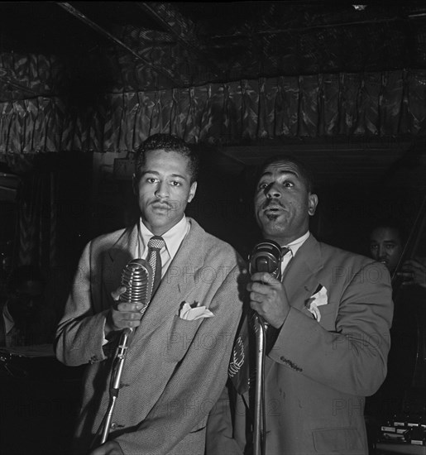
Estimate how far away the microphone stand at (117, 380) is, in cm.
136.0
